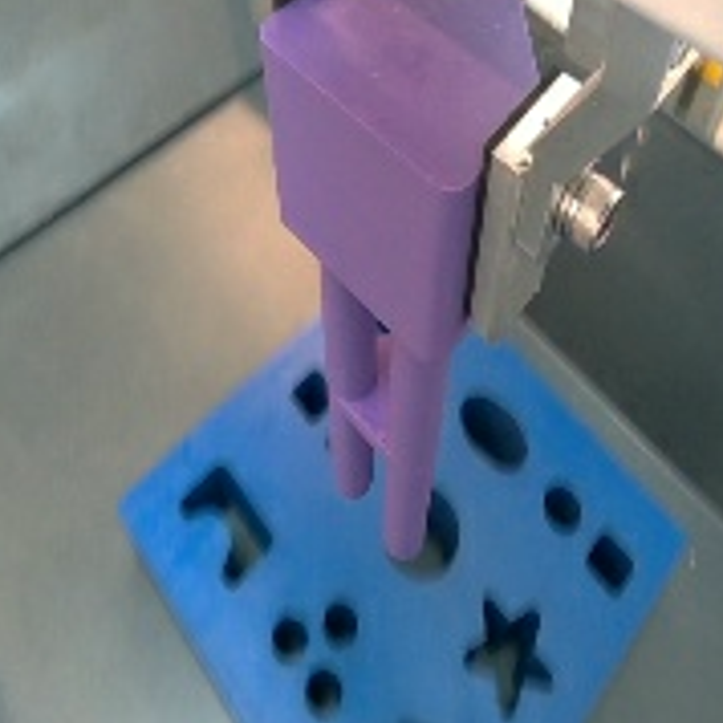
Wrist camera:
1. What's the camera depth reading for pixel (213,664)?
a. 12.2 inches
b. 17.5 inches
a
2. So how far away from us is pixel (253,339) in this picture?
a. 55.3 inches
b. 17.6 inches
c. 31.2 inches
b
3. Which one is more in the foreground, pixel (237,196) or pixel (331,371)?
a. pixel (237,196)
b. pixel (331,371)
b
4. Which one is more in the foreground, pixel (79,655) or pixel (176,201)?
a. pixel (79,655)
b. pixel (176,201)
a
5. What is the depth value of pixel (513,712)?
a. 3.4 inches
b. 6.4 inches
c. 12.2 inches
c
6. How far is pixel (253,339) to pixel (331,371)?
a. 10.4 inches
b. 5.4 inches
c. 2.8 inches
a
